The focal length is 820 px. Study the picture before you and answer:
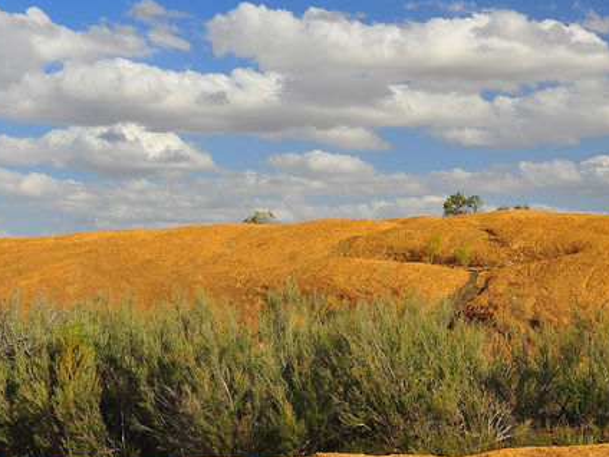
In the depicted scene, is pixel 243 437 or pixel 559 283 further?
pixel 559 283

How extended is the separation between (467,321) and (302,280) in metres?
7.41

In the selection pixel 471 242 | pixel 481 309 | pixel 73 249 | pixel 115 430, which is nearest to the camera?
pixel 115 430

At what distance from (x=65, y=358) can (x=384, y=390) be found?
5797 mm

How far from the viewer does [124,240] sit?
43.2 meters

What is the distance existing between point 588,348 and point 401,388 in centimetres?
366

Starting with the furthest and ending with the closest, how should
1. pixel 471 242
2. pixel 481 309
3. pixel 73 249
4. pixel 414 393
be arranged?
1. pixel 73 249
2. pixel 471 242
3. pixel 481 309
4. pixel 414 393

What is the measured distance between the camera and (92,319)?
19723 millimetres

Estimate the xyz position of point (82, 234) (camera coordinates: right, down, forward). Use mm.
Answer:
(-13194, 392, 48627)

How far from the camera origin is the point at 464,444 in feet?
36.1

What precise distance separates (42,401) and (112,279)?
23267 mm

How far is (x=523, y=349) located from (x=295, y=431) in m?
4.27

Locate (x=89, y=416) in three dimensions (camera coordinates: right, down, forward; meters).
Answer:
(-3.47, 3.03, 13.27)

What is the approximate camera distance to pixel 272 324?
17.4m

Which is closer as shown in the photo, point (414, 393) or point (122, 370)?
point (414, 393)

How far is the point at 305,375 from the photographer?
43.7 feet

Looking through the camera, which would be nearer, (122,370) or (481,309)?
(122,370)

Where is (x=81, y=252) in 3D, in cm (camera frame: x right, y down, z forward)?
(-1136, 121, 4159)

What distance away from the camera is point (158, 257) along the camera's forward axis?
38.4m

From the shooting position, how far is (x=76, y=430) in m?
13.1

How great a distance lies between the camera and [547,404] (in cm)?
1306

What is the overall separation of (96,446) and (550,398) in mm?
7164

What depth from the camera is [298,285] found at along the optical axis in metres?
30.2
